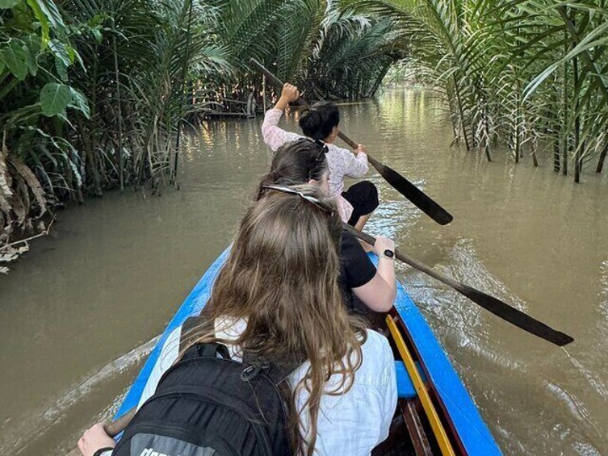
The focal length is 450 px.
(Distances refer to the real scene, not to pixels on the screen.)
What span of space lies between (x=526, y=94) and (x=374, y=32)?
44.4ft

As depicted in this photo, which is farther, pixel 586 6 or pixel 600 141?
pixel 600 141

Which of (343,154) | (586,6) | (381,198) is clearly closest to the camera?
(586,6)

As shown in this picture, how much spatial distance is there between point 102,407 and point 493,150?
610 cm

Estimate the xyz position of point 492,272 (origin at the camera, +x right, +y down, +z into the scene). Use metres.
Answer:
(1.30, 0.31, 3.08)

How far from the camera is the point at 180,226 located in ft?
13.5

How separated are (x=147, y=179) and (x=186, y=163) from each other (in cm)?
151

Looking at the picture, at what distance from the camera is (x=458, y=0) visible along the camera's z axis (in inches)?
186

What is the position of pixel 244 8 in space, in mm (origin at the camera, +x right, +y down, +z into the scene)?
(-876, -3224, 6594)

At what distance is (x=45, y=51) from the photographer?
2547mm

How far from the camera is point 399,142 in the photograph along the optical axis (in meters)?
7.85

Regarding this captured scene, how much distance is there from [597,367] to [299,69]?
34.9 ft

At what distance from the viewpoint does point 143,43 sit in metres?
4.10

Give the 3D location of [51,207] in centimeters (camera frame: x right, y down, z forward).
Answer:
(-227, -18, 406)

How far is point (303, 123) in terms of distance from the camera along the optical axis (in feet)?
8.15

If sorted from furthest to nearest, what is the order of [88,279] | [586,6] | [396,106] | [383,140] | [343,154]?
[396,106]
[383,140]
[88,279]
[343,154]
[586,6]

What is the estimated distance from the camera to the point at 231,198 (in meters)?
4.85

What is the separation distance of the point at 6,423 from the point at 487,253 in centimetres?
308

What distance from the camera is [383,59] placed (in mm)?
16935

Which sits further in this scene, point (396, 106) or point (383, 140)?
point (396, 106)

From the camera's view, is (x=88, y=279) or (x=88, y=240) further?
(x=88, y=240)

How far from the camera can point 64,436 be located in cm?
188

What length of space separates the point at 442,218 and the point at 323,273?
2.77 meters
